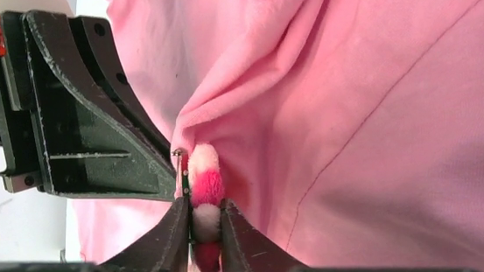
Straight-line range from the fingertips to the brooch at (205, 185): 1.7 centimeters.
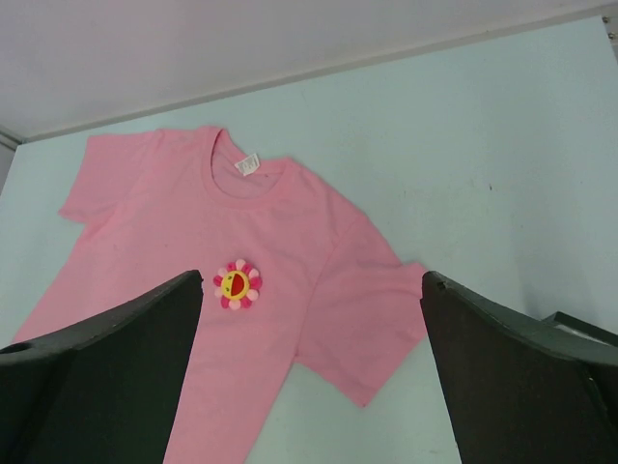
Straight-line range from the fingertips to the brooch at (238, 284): 39.4 centimeters.
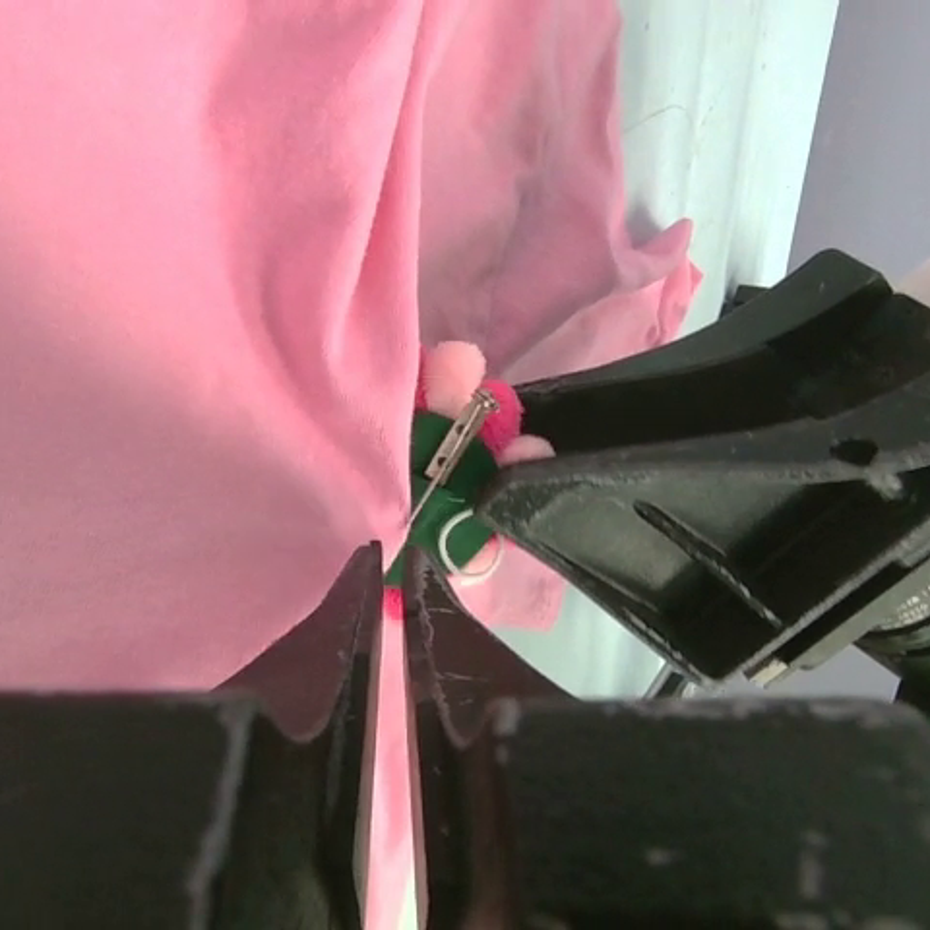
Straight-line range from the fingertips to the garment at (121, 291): 6.9 centimeters.
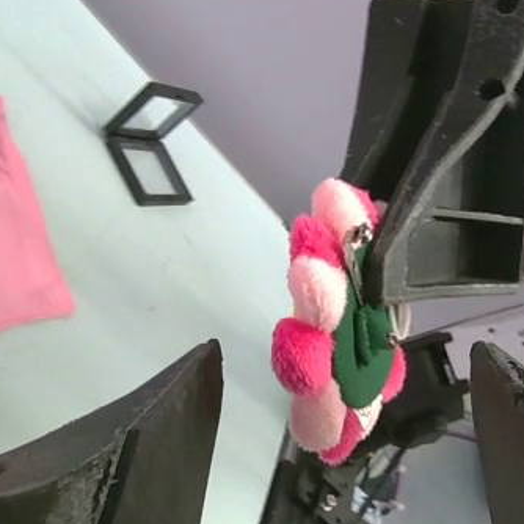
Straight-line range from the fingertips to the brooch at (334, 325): 2.4 centimeters.
